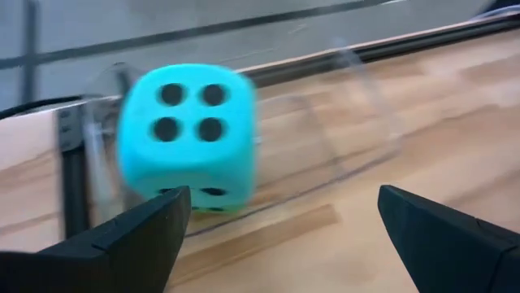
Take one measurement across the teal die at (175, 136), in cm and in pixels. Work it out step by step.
Actual span ~ 8.5 cm
Edge pixels: (118, 136), (255, 138)
Apparent span = sqrt((255 - 118)**2 + (138 - 136)**2) = 137 px
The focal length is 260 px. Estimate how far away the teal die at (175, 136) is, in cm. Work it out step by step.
Distance = focal length * actual span / apparent span = 260 * 8.5 / 137 = 16.1 cm
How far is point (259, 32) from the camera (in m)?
1.620
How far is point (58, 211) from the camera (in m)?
0.279
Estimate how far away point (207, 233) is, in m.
0.283
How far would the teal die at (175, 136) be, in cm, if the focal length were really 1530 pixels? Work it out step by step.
Distance = focal length * actual span / apparent span = 1530 * 8.5 / 137 = 94.9 cm
